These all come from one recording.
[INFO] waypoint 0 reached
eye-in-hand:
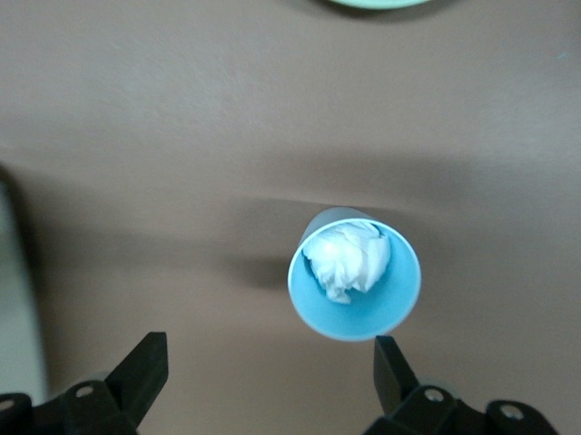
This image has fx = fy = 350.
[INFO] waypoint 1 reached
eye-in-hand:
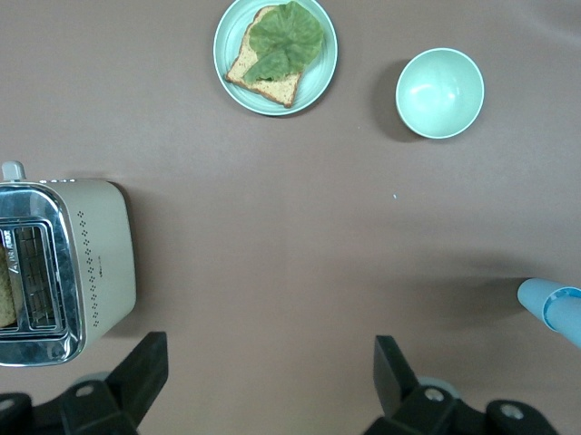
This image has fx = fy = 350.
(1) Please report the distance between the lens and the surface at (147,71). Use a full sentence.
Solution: Along the camera's viewing axis, the surface at (147,71) is 59.0 centimetres out.
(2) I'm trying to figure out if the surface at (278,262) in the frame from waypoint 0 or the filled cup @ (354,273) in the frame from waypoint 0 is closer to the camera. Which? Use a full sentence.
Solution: Comparing how far the surface at (278,262) in the frame from waypoint 0 and the filled cup @ (354,273) in the frame from waypoint 0 are from the camera, the nearer is the filled cup @ (354,273) in the frame from waypoint 0.
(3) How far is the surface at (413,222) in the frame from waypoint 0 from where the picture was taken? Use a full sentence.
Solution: The surface at (413,222) in the frame from waypoint 0 is at a depth of 28.2 centimetres.
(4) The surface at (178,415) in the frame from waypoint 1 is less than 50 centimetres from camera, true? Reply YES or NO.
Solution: NO
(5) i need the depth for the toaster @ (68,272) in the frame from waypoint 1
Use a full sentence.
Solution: The toaster @ (68,272) in the frame from waypoint 1 sits 46.2 centimetres from the camera.
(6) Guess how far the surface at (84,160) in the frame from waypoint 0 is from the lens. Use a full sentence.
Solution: As far as I can tell, the surface at (84,160) in the frame from waypoint 0 is 27.4 centimetres from the camera.
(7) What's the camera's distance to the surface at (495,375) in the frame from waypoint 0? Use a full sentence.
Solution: As far as I can tell, the surface at (495,375) in the frame from waypoint 0 is 31.6 centimetres from the camera.
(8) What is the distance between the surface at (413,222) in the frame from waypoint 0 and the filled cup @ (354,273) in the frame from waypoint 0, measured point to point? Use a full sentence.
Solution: The surface at (413,222) in the frame from waypoint 0 and the filled cup @ (354,273) in the frame from waypoint 0 sit about 7.3 centimetres from each other.
